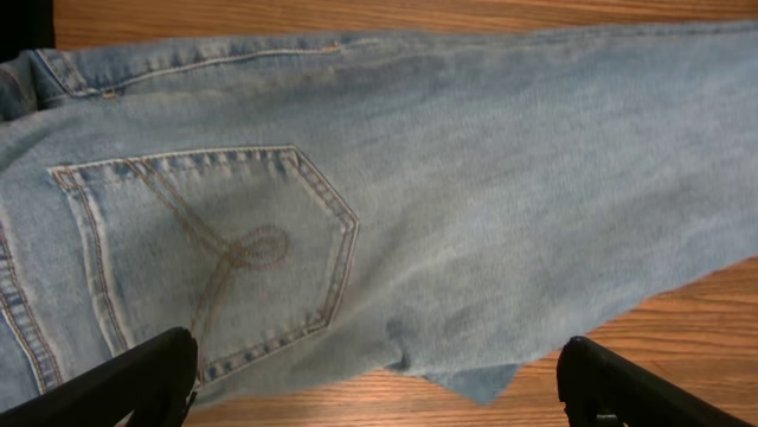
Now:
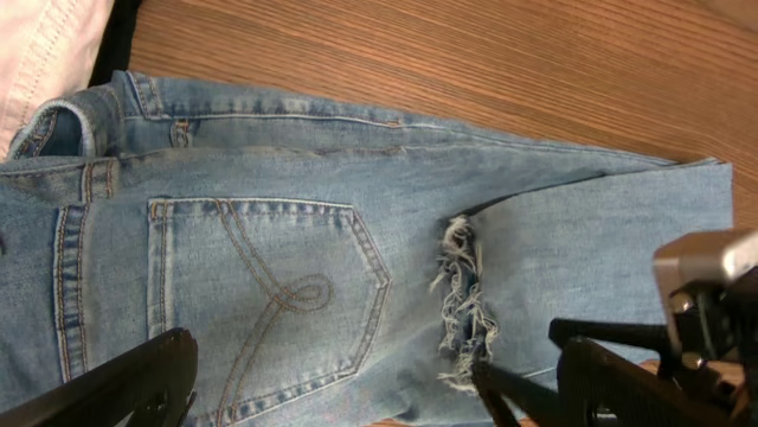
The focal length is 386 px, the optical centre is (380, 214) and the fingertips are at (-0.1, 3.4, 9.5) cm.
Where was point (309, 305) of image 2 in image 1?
[264, 260]
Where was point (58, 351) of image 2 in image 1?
[10, 329]
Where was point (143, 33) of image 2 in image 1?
[62, 11]
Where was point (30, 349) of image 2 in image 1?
out of view
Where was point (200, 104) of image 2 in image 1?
[120, 70]
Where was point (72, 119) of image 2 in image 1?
out of view
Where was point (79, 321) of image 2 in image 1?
[22, 299]
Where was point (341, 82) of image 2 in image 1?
[278, 19]
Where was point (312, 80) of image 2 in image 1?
[244, 24]
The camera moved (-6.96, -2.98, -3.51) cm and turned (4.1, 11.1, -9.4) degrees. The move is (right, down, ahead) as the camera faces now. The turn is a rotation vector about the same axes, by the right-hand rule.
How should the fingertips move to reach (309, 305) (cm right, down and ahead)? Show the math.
In image 1: (264, 260)
Lens distortion: small
Without the rotation = (264, 260) rotated by (-4.1, -11.1, 9.4) degrees = (166, 265)
Parallax in x = 166 - 309 = -143 px
Pixels from centre = 166 - 380 = -214 px
Depth = (focal length · move right - pixels from centre · move ahead) / parallax = (386 · (-6.96) - (-214) · (-3.51)) / (-143) = (-2686.56 - 751.14) / (-143) = -3437.7 / (-143) = 24.0 cm
Right of the camera = (x - centre x) · depth / focal length = (309 - 380) · 24.0 / 386 = -4.4 cm
Down from the camera = (y - centre y) · depth / focal length = (305 - 214) · 24.0 / 386 = 5.7 cm
From the fingertips = (right, down, depth) - fingertips = (-4.4, 5.7, 24.0) - (-0.1, 3.4, 9.5) = (-4.3, 2.3, 14.5) cm
Between the fingers? no
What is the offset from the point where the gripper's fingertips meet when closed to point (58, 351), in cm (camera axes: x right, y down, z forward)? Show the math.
In image 1: (10, 329)
Lens distortion: small
Without the rotation = (10, 329) rotated by (-4.1, -11.1, 9.4) degrees = (-203, 307)
Parallax in x = -203 - 58 = -261 px
Pixels from centre = -203 - 380 = -583 px
Depth = (focal length · move right - pixels from centre · move ahead) / parallax = (386 · (-6.96) - (-583) · (-3.51)) / (-261) = (-2686.56 - 2046.33) / (-261) = -4732.89 / (-261) = 18.1 cm
Right of the camera ≈ -15.3 cm
Down from the camera ≈ 6.5 cm
From the fingertips = (right, down, depth) - fingertips = (-15.3, 6.5, 18.1) - (-0.1, 3.4, 9.5) = (-15.2, 3.1, 8.6) cm
Between the fingers? no
